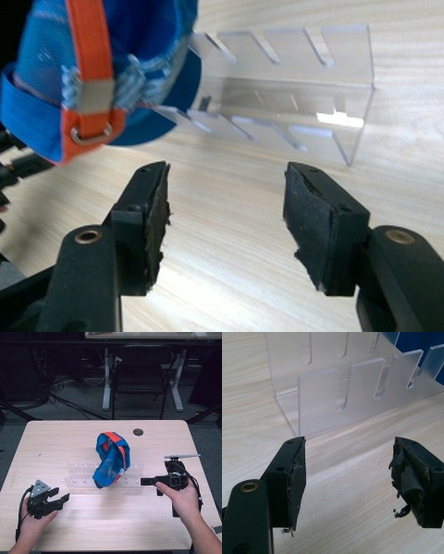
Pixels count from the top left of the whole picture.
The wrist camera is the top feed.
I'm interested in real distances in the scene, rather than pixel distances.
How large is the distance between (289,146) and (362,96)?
0.220 feet

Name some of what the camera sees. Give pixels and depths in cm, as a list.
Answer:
- cap (94, 76): 13.2 cm
- rack (294, 83): 25.6 cm

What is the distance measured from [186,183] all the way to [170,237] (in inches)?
2.06

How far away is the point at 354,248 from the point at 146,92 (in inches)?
4.94

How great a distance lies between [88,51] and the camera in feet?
0.42

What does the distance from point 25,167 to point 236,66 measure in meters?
0.23

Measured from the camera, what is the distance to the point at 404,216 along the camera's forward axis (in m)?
0.20

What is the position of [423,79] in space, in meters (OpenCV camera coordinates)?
(0.136, -0.059, 0.213)

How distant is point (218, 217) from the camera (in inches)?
10.18

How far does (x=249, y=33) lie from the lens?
210 mm

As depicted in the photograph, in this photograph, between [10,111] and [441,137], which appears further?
[441,137]

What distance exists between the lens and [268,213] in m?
0.24

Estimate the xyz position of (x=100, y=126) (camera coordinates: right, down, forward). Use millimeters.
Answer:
(-65, -21, 156)

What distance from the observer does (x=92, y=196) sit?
1.121ft

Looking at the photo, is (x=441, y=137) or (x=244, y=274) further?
(x=244, y=274)

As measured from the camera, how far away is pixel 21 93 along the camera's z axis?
6.33 inches

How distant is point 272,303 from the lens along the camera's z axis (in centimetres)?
21.9
